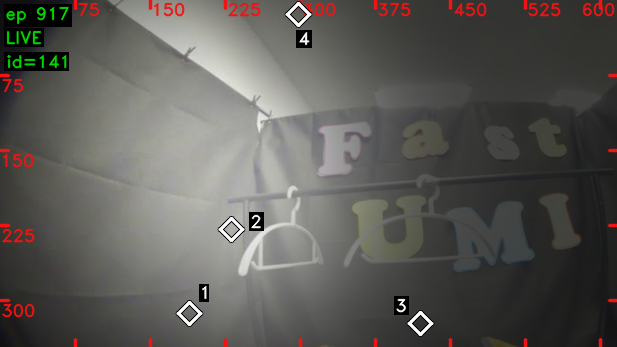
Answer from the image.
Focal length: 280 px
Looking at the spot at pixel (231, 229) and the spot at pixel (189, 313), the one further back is the spot at pixel (231, 229).
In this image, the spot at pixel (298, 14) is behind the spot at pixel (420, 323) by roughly 1.34 m.
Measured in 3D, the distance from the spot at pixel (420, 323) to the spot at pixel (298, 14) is 2.83 m.
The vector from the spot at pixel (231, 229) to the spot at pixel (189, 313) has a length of 0.54 m.
